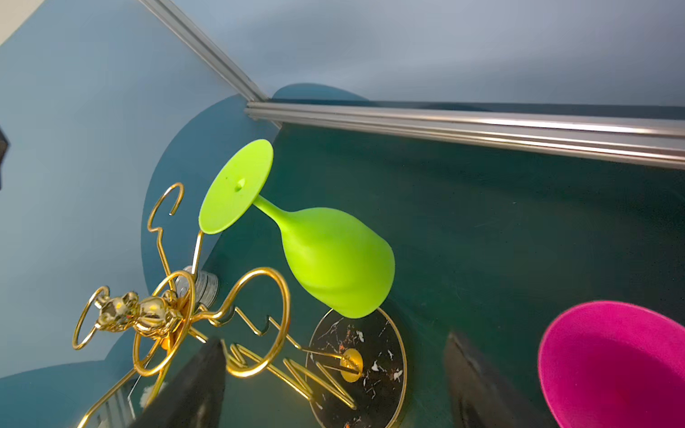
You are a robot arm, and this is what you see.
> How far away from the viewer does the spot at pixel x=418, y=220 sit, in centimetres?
47.7 centimetres
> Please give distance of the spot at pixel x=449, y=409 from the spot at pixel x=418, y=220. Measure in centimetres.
22.1 centimetres
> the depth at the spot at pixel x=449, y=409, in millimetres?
371 millimetres
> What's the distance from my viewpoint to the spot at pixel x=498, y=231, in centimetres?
40.9 centimetres
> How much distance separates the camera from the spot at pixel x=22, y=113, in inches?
19.8 inches
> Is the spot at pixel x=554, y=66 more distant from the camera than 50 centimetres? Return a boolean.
false
